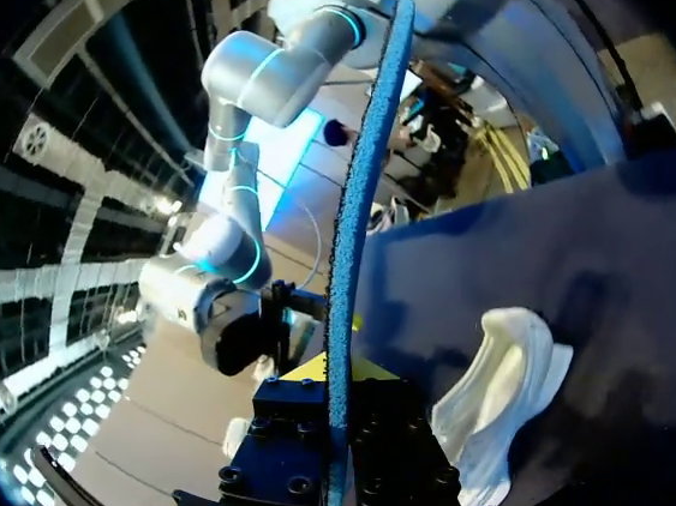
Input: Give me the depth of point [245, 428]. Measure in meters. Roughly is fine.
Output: 1.84 meters
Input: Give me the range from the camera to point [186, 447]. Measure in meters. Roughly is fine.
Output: 1.43 meters
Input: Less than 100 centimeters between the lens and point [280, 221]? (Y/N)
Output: N
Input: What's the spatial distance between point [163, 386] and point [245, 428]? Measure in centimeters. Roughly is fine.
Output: 92 centimeters
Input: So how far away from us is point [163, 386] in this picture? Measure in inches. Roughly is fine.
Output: 72 inches
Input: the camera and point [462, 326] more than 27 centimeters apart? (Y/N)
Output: Y
